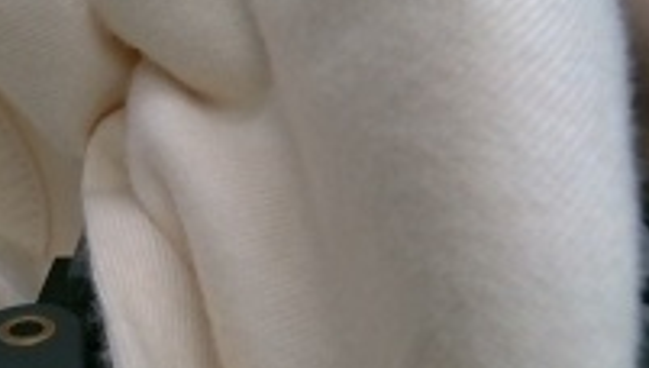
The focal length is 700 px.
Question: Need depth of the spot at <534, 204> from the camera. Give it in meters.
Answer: Around 0.056 meters.

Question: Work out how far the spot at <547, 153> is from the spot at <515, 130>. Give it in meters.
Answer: Somewhere around 0.003 meters.

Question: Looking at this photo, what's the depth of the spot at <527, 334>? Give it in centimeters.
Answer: Around 5.6 centimeters.

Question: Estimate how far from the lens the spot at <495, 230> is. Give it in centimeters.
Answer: It's roughly 5.6 centimeters from the lens.

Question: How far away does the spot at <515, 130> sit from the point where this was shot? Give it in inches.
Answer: It's about 2.2 inches away.

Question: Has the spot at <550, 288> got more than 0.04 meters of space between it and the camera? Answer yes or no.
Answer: Yes.

